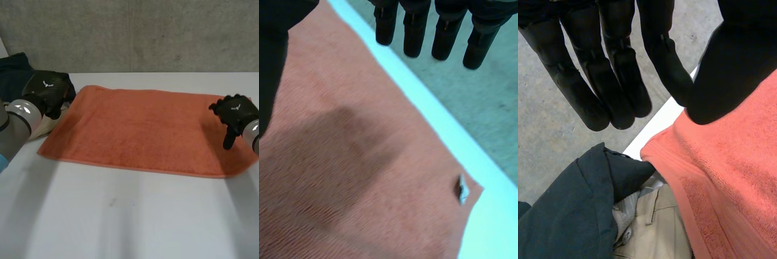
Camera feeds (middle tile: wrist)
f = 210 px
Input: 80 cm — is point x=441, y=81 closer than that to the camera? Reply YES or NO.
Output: YES.
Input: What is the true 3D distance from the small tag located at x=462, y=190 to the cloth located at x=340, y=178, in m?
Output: Just about 0.206 m.
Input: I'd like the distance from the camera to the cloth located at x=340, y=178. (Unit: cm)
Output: Close to 18.6 cm.
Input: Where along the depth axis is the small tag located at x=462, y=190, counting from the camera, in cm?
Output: 31.9 cm or so.
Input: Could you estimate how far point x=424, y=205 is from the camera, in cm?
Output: 24.4 cm or so.
